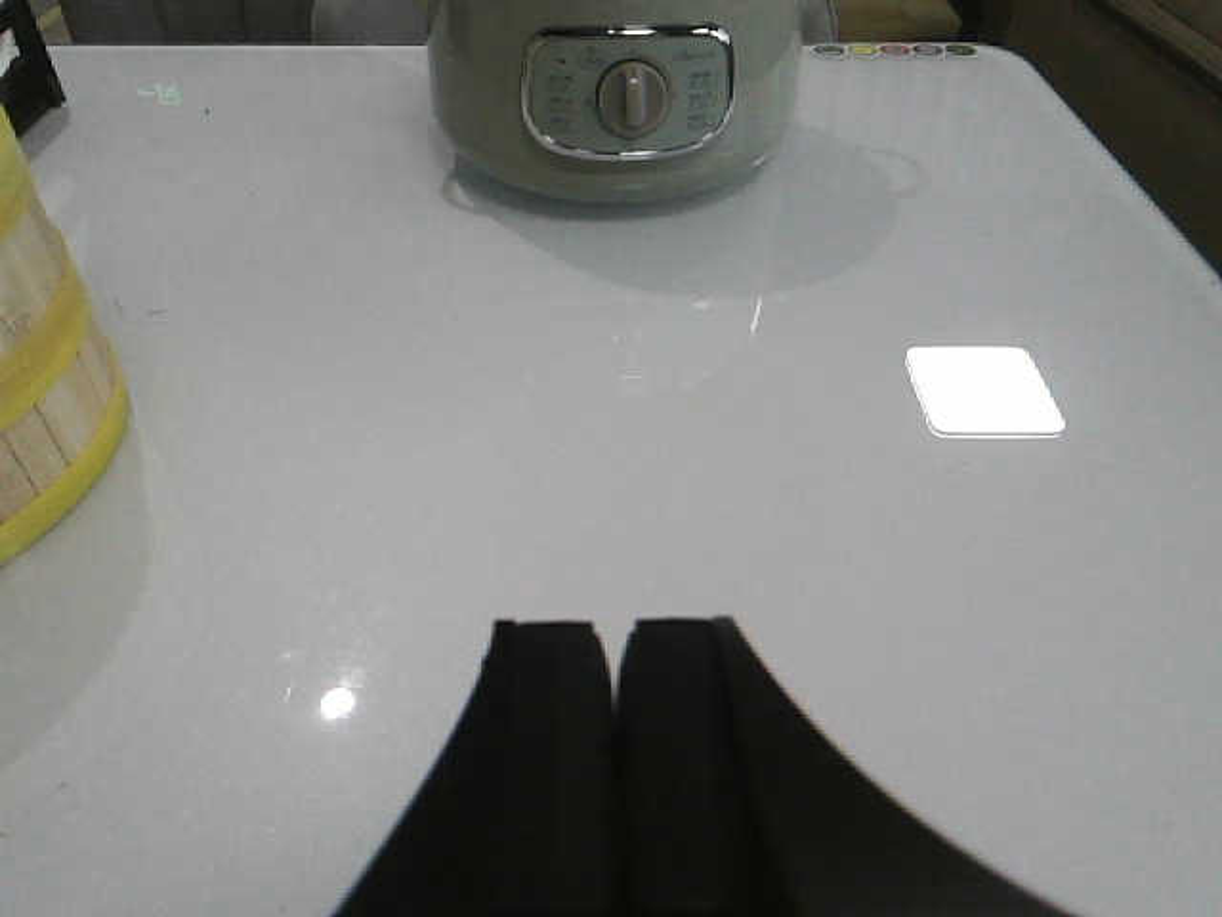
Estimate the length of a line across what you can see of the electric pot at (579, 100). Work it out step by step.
Real span: about 22.8 cm
Edge pixels: (434, 101), (793, 101)
Span in the image = 793 - 434 = 359 px
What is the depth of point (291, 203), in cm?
61.6
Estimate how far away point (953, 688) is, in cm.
35.1
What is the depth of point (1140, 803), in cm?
32.0
